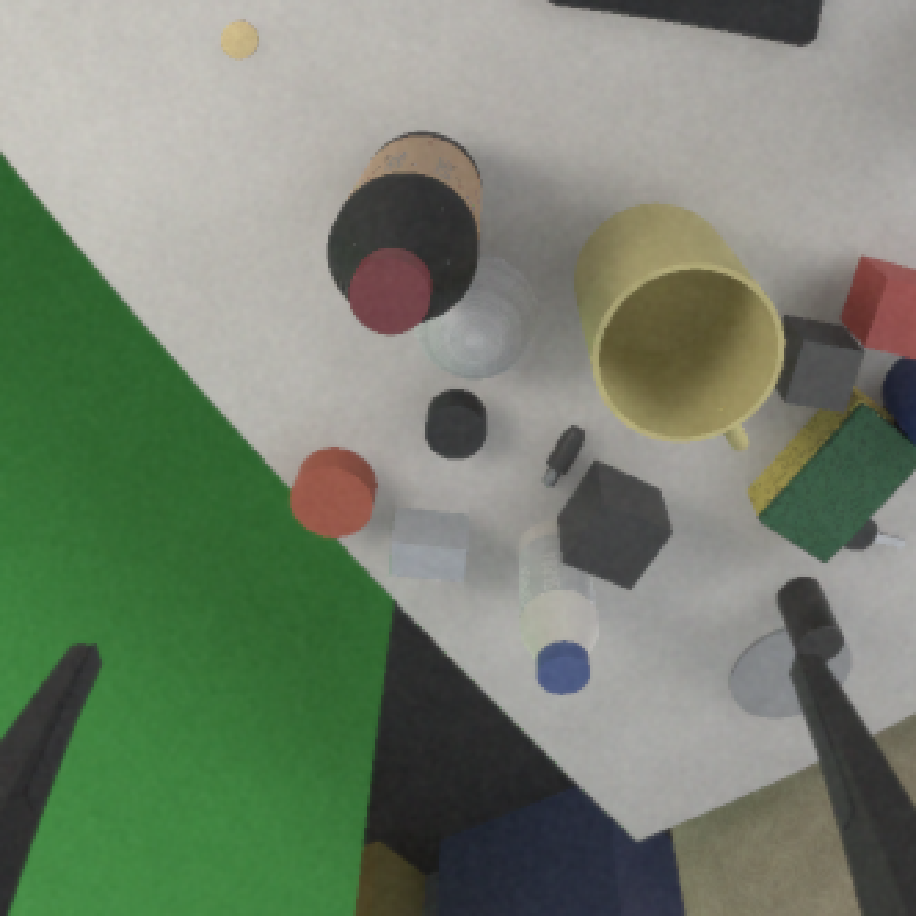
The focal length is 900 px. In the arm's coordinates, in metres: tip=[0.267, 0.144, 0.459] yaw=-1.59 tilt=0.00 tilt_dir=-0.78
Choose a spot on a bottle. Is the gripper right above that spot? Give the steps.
Bottle: pixel (409, 233)
Going straight down, the gripper lands at: (479, 136)
Gap right in the image ≈ -0.025 m
Gap up in the image ≈ -0.011 m
Image right, in the arm's axes = (cos(yaw), sin(yaw)) = (cos(-1.59), sin(-1.59)) = (-0.019, -1.000)
Image up, in the arm's axes = (-sin(yaw), cos(yaw)) = (1.000, -0.019)
Move = gap right · image right + gap up · image up = -0.025 · (-0.019, -1.000) + (-0.011) · (1.000, -0.019) = (-0.011, 0.025) m
Target = tip + move = (0.267, 0.144) + (-0.011, 0.025) = (0.256, 0.169) m
Length of the move = √((-0.011)² + 0.025²) = 0.027 m
Lined up (within 0.02 m)? 0.027 ≥ 0.02, so no
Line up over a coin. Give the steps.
Coin: pixel (238, 40)
Going straight down, the gripper lands at: (479, 136)
Gap right in the image ≈ -0.126 m
Gap up in the image ≈ 0.058 m
Image right, in the arm's axes = (cos(yaw), sin(yaw)) = (cos(-1.59), sin(-1.59)) = (-0.019, -1.000)
Image up, in the arm's axes = (-sin(yaw), cos(yaw)) = (1.000, -0.019)
Move = gap right · image right + gap up · image up = -0.126 · (-0.019, -1.000) + 0.058 · (1.000, -0.019) = (0.060, 0.125) m
Target = tip + move = (0.267, 0.144) + (0.060, 0.125) = (0.327, 0.269) m
Length of the move = √(0.060² + 0.125²) = 0.139 m
Lined up to begin with (within 0.02 m)? 0.139 ≥ 0.02, so no
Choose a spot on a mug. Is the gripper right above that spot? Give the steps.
Mug: pixel (674, 326)
Going straight down, the gripper lands at: (479, 136)
Gap right in the image ≈ 0.112 m
Gap up in the image ≈ -0.106 m
Image right, in the arm's axes = (cos(yaw), sin(yaw)) = (cos(-1.59), sin(-1.59)) = (-0.019, -1.000)
Image up, in the arm's axes = (-sin(yaw), cos(yaw)) = (1.000, -0.019)
Move = gap right · image right + gap up · image up = 0.112 · (-0.019, -1.000) + (-0.106) · (1.000, -0.019) = (-0.108, -0.110) m
Target = tip + move = (0.267, 0.144) + (-0.108, -0.110) = (0.159, 0.034) m
Length of the move = √((-0.108)² + (-0.110)²) = 0.154 m
Lined up (within 0.02 m)? 0.154 ≥ 0.02, so no
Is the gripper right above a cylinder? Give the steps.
Cylinder: pixel (456, 423)
Going straight down, the gripper lands at: (479, 136)
Gap right in the image ≈ -0.013 m
Gap up in the image ≈ -0.161 m
Image right, in the arm's axes = (cos(yaw), sin(yaw)) = (cos(-1.59), sin(-1.59)) = (-0.019, -1.000)
Image up, in the arm's axes = (-sin(yaw), cos(yaw)) = (1.000, -0.019)
Move = gap right · image right + gap up · image up = -0.013 · (-0.019, -1.000) + (-0.161) · (1.000, -0.019) = (-0.161, 0.016) m
Target = tip + move = (0.267, 0.144) + (-0.161, 0.016) = (0.106, 0.160) m
Length of the move = √((-0.161)² + 0.016²) = 0.162 m
Lined up (within 0.02 m)? 0.162 ≥ 0.02, so no
